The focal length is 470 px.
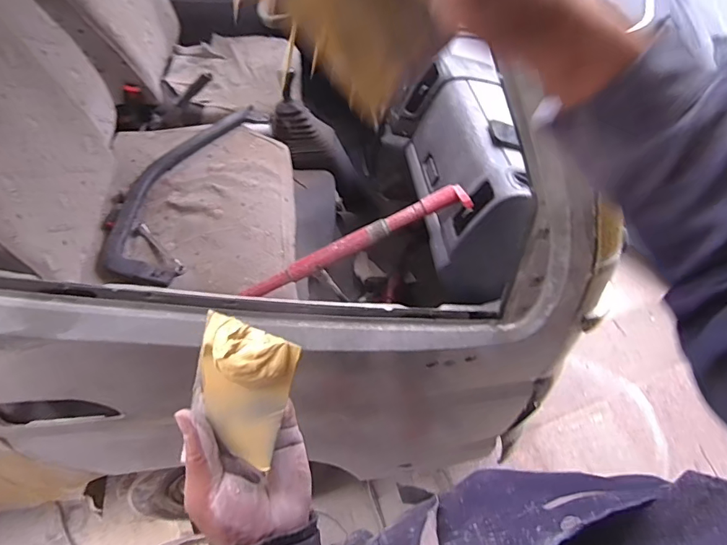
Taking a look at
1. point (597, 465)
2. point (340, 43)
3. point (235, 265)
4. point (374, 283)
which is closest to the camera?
point (340, 43)

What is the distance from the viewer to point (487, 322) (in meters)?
0.908

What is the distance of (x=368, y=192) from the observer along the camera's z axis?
174.7 cm

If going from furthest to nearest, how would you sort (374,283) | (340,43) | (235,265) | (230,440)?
(374,283), (235,265), (230,440), (340,43)

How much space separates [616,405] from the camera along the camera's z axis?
2.066m

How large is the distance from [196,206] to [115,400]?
1.742 feet

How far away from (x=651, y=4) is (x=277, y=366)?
2.604m

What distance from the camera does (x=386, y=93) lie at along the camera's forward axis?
322 mm

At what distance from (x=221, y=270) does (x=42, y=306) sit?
1.322ft

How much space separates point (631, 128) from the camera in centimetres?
29.7

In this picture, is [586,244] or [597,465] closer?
[586,244]

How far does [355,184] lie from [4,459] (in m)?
1.268

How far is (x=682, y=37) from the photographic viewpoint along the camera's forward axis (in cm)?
207.6

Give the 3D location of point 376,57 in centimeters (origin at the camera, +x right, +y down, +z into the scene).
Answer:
(0.9, -13.9, 30.1)

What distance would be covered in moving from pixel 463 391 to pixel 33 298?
4.617 ft

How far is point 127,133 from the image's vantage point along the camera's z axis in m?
1.409

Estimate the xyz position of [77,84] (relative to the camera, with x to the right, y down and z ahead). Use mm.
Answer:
(-701, -461, 1144)

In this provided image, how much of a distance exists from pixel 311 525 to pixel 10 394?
2.327 ft

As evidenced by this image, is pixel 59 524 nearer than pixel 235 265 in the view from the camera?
No

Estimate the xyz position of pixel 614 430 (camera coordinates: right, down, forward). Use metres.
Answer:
(1.091, 0.688, 2.026)

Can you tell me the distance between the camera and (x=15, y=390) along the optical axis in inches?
31.81

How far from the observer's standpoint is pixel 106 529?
1.791 metres

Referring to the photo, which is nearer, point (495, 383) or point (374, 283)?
point (374, 283)
